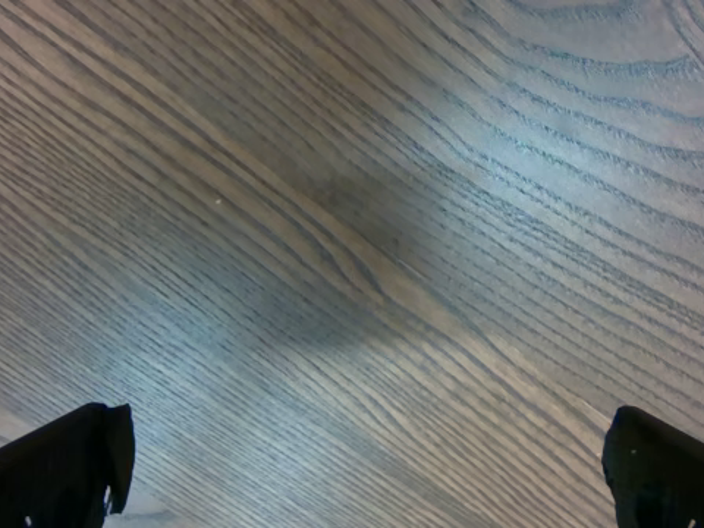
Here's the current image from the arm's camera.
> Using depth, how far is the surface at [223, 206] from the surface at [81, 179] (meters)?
My estimate is 0.056 m.
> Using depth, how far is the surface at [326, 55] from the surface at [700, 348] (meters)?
My estimate is 0.191 m.
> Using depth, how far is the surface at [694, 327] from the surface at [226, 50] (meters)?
My estimate is 0.213 m.
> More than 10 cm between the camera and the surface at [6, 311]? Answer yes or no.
Yes
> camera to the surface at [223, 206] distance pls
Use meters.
Somewhere near 0.185 m.
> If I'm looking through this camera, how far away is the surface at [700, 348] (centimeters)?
It's 19.6 cm away.
